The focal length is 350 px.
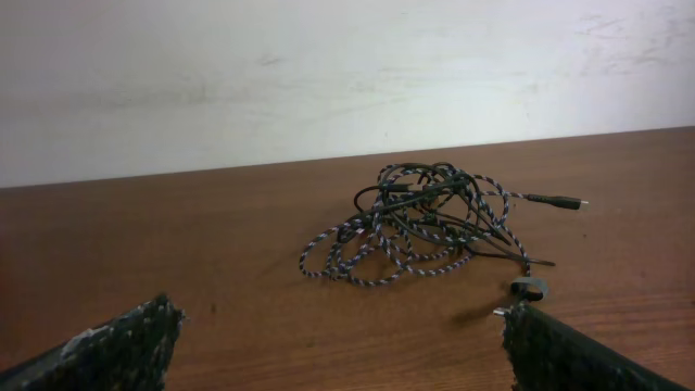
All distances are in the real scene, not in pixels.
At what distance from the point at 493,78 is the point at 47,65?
69.3cm

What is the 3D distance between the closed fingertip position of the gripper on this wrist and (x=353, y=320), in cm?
23.6

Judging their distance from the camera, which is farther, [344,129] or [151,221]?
[344,129]

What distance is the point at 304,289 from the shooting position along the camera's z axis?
0.354 metres

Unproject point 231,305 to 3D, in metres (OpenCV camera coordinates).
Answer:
(-0.113, 0.106, 0.339)

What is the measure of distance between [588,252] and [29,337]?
1.832 ft

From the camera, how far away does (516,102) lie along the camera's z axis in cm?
62.7

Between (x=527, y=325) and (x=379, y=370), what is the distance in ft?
0.694

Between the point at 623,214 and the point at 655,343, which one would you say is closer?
the point at 655,343

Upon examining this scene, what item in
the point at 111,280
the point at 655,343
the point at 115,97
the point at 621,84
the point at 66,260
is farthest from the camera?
the point at 621,84

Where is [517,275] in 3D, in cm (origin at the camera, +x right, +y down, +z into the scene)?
(17.2, 8.1, 35.8)

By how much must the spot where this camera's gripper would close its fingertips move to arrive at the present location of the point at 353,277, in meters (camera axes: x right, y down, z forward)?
(0.006, 0.049, 0.266)

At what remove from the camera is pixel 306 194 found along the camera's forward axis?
52.2 centimetres

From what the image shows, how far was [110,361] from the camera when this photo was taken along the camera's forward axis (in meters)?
0.069

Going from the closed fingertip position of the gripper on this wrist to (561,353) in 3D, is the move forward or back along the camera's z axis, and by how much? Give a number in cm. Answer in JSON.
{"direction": "back", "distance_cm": 1.9}

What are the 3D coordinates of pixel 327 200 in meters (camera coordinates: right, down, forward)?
(-0.030, 0.006, 0.506)

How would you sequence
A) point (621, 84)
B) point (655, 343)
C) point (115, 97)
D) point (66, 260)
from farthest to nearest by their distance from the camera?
1. point (621, 84)
2. point (115, 97)
3. point (66, 260)
4. point (655, 343)

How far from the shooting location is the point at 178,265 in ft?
1.295

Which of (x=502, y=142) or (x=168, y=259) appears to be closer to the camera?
(x=168, y=259)

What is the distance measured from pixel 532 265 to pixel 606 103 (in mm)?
466

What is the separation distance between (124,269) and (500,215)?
45.4cm

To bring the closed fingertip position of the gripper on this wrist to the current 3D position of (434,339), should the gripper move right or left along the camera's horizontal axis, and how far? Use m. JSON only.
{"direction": "right", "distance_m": 0.074}

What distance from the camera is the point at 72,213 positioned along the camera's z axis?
506 mm

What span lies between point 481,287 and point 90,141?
0.620m

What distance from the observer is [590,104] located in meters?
0.644

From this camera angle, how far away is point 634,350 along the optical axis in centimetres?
27.8

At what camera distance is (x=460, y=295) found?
338 millimetres
